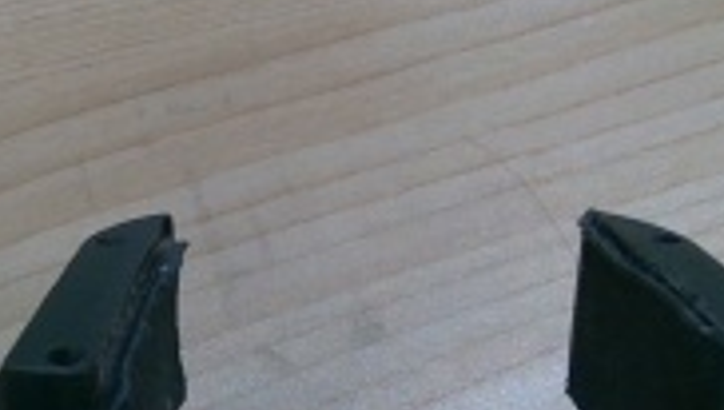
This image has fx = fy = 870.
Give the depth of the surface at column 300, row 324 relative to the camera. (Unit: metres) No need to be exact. 0.15
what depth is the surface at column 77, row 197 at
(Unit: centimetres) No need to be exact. 15
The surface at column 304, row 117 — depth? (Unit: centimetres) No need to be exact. 17
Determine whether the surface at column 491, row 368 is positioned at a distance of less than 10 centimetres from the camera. No
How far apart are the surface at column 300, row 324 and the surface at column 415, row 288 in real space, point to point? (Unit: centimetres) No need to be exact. 2
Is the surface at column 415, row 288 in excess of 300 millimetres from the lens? No
